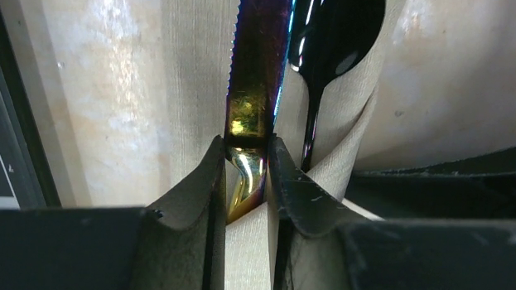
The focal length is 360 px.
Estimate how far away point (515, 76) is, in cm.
15.9
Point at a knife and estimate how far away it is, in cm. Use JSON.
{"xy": [266, 7], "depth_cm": 12.0}
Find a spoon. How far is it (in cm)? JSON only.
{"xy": [339, 7], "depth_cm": 12.9}
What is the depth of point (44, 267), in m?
0.030
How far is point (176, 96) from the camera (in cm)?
16.6
